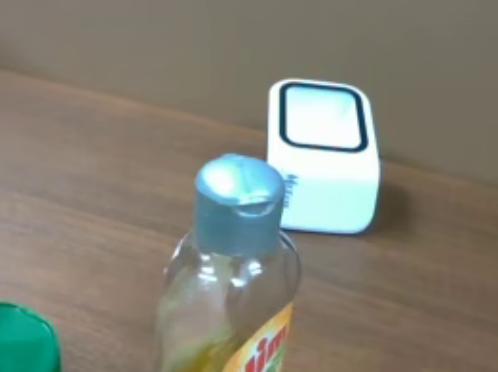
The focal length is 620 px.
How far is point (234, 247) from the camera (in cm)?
20.7
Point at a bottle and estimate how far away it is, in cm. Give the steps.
Location: (234, 266)
Opposite edges: (157, 323), (286, 343)
Span in the image = sqrt((286 - 157)^2 + (343 - 323)^2) = 131 px
True span ≈ 4.8 cm
Distance from the camera = focal length * true span / span in the image = 620 * 4.8 / 131 = 22.7 cm
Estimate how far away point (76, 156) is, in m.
0.56
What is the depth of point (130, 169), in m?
0.55
